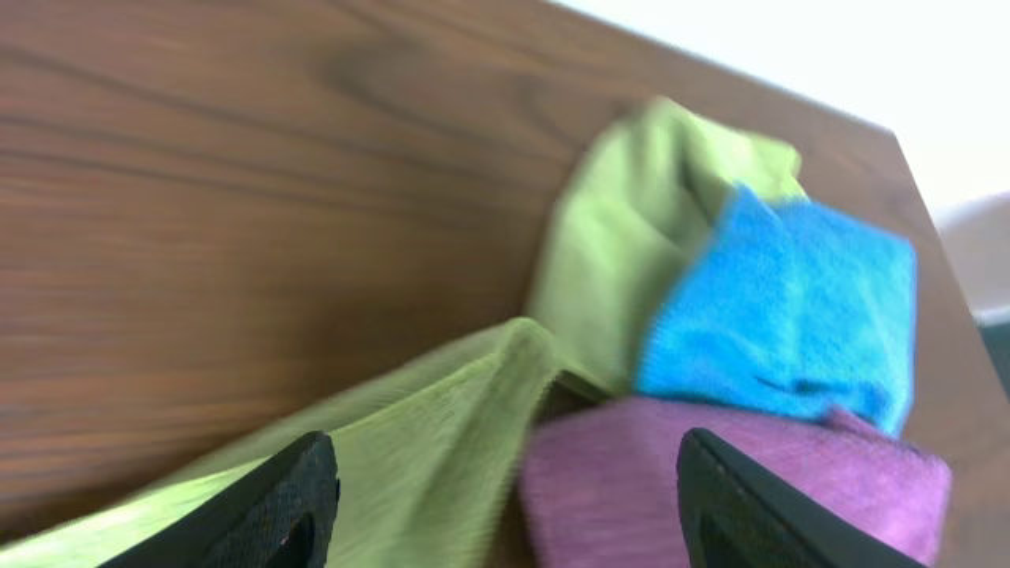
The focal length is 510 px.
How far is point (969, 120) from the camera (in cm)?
48.8
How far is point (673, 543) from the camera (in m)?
0.182
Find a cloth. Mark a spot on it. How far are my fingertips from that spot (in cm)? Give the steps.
Where the fingertips would meet: at (499, 469), depth ≈ 9.5 cm
Cloth: at (783, 330), depth ≈ 20.4 cm
Forward = object depth − fingertip depth = 20.4 − 9.5 = 10.9 cm
Right of the fingertips ≈ 11.4 cm
Down from the fingertips ≈ -1.5 cm
Total distance = √(forward² + right² + down²) = √(10.9² + 11.4² + (-1.5)²) = 15.8 cm
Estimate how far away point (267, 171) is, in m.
0.191
